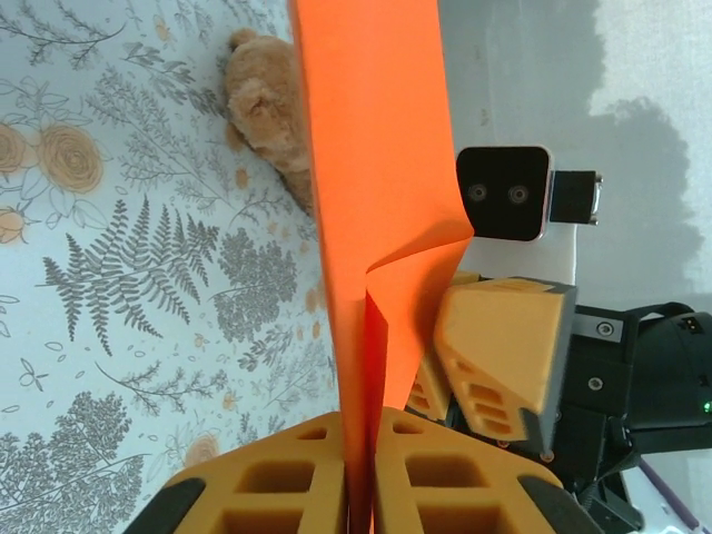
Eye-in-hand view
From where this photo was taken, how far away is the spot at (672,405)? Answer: 20.6 cm.
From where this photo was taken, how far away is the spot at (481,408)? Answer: 13.2 cm.
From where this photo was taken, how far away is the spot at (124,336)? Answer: 28.2 cm.
